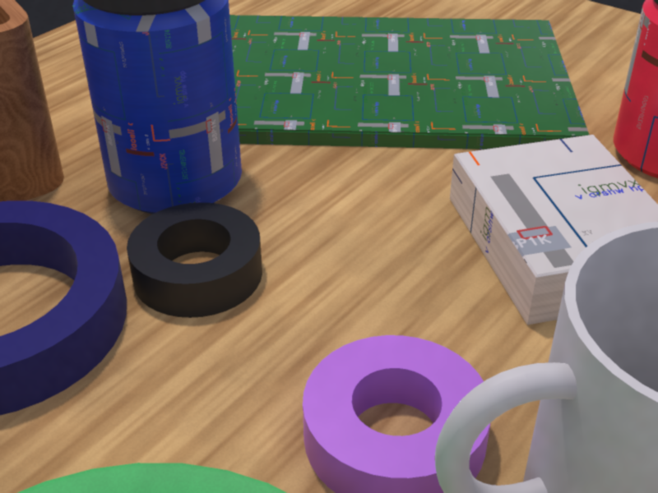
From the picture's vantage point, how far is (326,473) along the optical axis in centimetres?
30.4

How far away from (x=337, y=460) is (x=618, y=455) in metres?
0.096

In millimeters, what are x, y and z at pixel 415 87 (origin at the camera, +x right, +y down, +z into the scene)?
(51, -93, 518)

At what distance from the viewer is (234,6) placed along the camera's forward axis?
24.92 inches

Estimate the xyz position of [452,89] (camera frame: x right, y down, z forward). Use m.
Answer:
(0.072, -0.091, 0.515)

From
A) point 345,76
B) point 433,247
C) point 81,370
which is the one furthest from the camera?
point 345,76

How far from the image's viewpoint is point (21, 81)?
0.412m

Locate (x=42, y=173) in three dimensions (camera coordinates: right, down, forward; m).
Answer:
(-0.143, -0.036, 0.443)

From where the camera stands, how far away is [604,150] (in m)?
0.428

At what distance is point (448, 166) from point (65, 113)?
223 mm

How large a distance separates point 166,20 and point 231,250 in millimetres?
100

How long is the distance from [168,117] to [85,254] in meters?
0.071

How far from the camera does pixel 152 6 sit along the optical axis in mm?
366

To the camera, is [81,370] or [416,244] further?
[416,244]

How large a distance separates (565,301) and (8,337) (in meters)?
0.206

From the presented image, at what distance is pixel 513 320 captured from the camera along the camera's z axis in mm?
375

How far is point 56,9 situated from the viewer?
95.19 inches

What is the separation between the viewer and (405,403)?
338 mm

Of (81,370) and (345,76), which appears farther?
(345,76)

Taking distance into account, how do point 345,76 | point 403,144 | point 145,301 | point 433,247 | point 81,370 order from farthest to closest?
point 345,76 > point 403,144 > point 433,247 > point 145,301 > point 81,370

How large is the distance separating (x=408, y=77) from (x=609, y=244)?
279 mm

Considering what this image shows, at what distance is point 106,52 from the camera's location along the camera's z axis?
1.242ft

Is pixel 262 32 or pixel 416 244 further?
pixel 262 32
